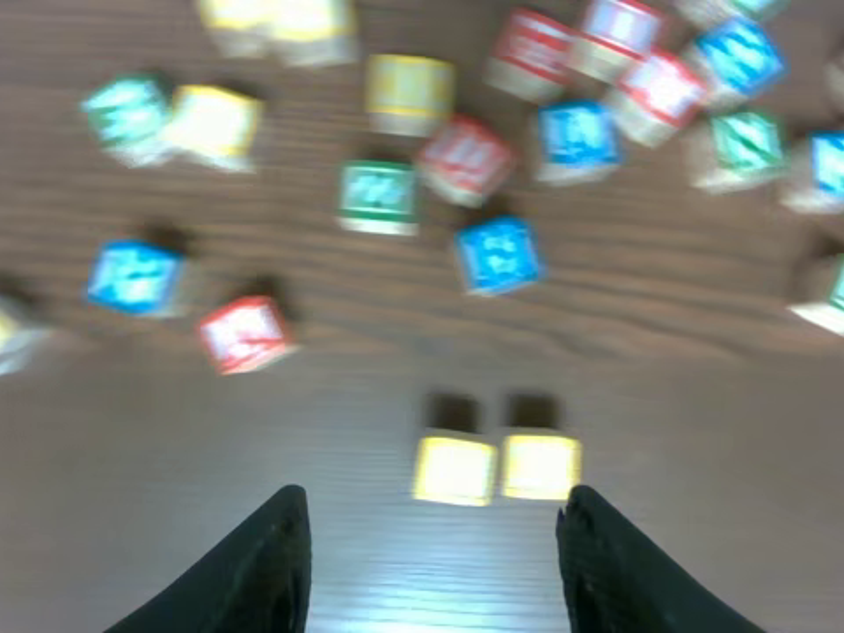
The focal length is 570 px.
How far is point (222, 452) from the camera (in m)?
0.301
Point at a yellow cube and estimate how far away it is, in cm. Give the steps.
Location: (454, 475)
Edge pixels: (418, 466), (493, 475)
Size in pixels = √((493 − 418)² + (475 − 466)²) = 76 px
Physical size ≈ 3.6 cm
Depth = focal length × physical size ÷ size in pixels = 570 × 3.6 ÷ 76 = 27.0 cm
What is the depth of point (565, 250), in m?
0.313
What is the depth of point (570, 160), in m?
0.284
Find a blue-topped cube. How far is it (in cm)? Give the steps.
Location: (502, 264)
Edge pixels: (462, 268), (533, 245)
Size in pixels = √((533 − 462)² + (268 − 245)²) = 75 px
Physical size ≈ 3.7 cm
Depth = focal length × physical size ÷ size in pixels = 570 × 3.7 ÷ 75 = 28.1 cm
